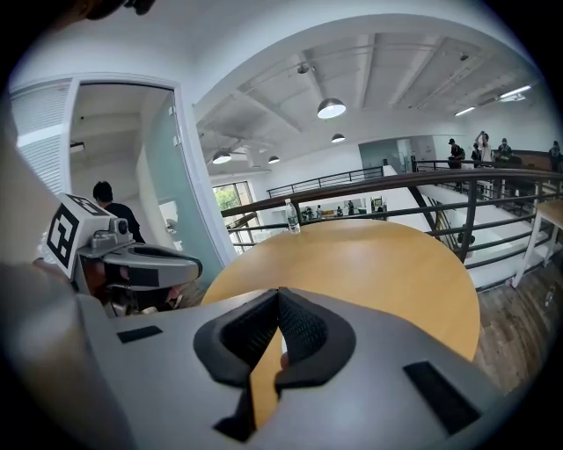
In the depth comparison of the spot at 196,184 and the spot at 328,170, the closer one is the spot at 196,184.
Comparing the spot at 332,127 and the spot at 280,103, the smaller distance from the camera belongs to the spot at 280,103.
The spot at 335,155 sits 18.3 ft from the camera.
The additional distance from the camera to the spot at 335,169, beyond the spot at 203,207, is 15.5 ft.
A string stretched from the spot at 335,155 to the spot at 203,207 would measure 20.7 ft.
